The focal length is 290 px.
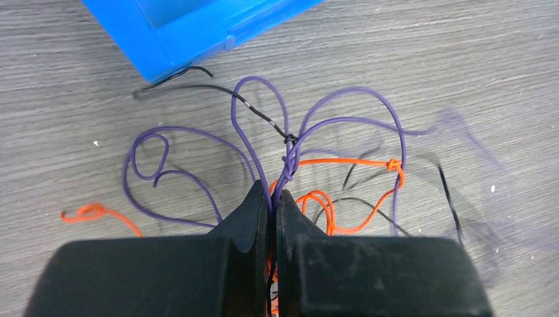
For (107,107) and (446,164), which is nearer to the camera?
(107,107)

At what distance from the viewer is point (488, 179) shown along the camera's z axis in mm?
245

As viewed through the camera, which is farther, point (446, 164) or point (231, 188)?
point (446, 164)

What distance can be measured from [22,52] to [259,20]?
123 millimetres

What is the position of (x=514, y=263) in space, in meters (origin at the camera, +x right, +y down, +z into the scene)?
(0.226, 0.100, 0.271)

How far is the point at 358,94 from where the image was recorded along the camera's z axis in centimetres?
19.9

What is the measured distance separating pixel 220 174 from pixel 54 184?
0.300 ft

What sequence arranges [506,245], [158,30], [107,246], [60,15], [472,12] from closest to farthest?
[107,246] < [158,30] < [60,15] < [472,12] < [506,245]

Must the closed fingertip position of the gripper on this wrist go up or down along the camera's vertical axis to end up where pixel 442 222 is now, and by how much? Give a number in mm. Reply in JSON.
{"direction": "down", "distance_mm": 35}

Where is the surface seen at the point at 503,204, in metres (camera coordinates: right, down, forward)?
(0.202, 0.041, 0.255)

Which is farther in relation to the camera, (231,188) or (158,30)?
(231,188)

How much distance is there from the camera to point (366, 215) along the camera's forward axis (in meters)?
0.216

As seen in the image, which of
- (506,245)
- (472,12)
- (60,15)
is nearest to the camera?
(60,15)

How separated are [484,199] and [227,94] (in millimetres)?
236

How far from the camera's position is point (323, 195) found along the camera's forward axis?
0.203 m

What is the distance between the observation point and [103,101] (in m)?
0.157

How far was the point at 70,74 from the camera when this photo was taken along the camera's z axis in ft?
0.496

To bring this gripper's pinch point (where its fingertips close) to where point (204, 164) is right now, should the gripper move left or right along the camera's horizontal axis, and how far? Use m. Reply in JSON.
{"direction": "left", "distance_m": 0.044}

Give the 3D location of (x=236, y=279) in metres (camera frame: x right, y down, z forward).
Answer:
(-0.007, 0.021, 0.050)

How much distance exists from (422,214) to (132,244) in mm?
242

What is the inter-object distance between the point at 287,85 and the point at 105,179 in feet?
0.404

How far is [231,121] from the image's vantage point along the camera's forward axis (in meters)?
0.178

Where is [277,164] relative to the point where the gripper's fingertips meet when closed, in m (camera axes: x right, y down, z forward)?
(0.002, -0.015, 0.042)

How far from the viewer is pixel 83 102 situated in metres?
0.155

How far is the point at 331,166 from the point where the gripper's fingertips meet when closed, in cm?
6.7

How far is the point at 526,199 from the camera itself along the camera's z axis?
10.29 inches

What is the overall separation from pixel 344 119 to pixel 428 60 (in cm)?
8.1
